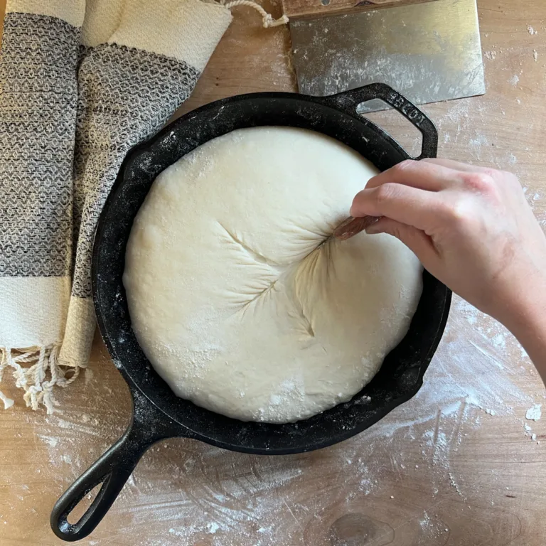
<question>What would the skillet handle @ (x=105, y=476) measure tip to tip? (in centimeters)</question>
<answer>12.7 centimetres</answer>
<question>the cast iron skillet how wide
(in centimeters)</question>
<answer>31.0 centimetres</answer>
<question>Between the pale sourdough dough @ (x=264, y=276) and the cast iron skillet @ (x=140, y=371), how far is it? (in centimeters)</question>
<answer>13.8 centimetres</answer>
<question>Judging by the image, how wide do you think the pale sourdough dough is? (in centimeters)</question>
<answer>25.2 centimetres</answer>
<question>What is the length of the cast iron skillet at its widest or tallest, whichever is longer? (in centimeters)</question>
<answer>46.4 centimetres</answer>
<question>Give the depth of the pale sourdough dough relative to the camera. (in centimeters)</question>
<answer>60.3 centimetres</answer>
